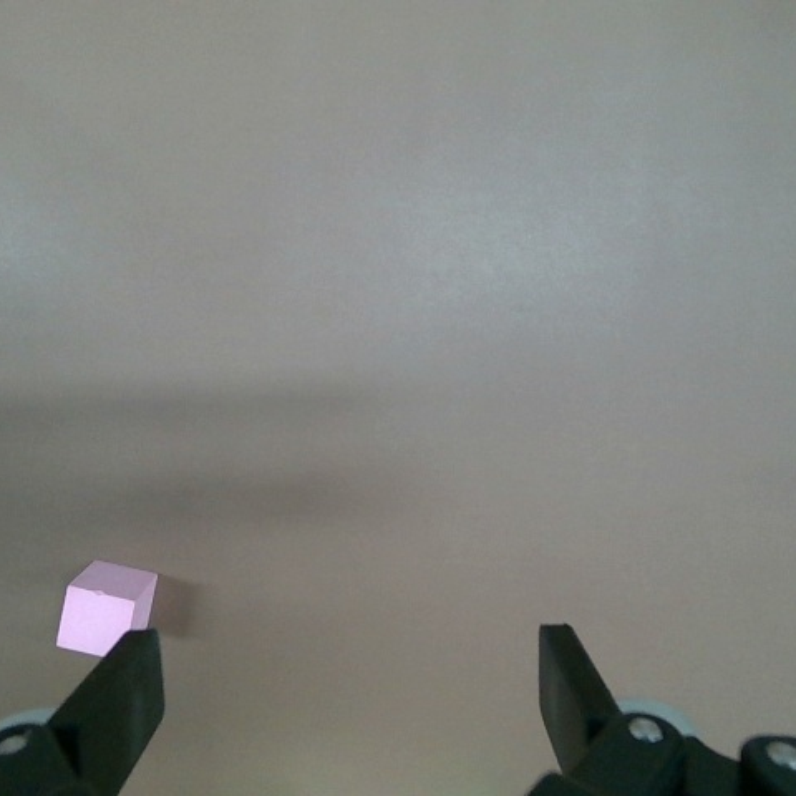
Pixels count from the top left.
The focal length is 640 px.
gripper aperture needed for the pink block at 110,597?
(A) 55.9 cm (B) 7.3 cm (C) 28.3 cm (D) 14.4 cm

(B) 7.3 cm

